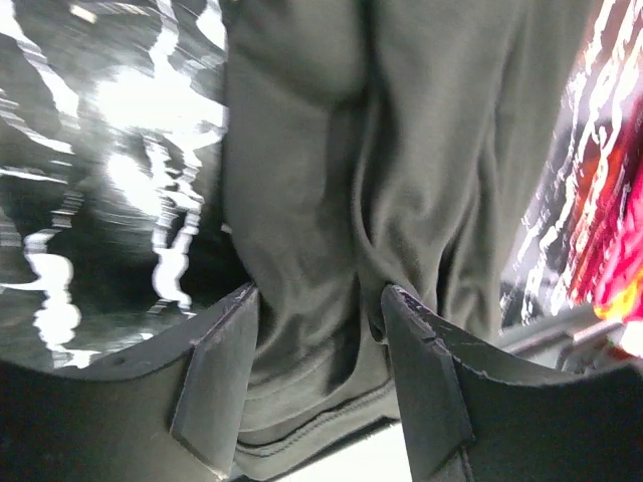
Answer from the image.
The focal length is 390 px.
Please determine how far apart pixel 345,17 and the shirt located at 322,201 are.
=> The distance from pixel 345,17 to the shirt located at 322,201 is 6.0 cm.
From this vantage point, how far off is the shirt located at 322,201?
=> The shirt located at 322,201 has a depth from the camera of 14.5 cm.
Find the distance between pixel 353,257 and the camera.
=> Relative to the camera, pixel 353,257 sits at a depth of 15.6 cm.
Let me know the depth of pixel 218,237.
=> The range from the camera to pixel 218,237 is 13.5 cm.
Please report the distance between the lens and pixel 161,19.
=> Pixel 161,19 has a depth from the camera of 10.3 cm.
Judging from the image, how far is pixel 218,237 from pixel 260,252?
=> The 3D distance between pixel 218,237 and pixel 260,252 comes to 1.5 cm.
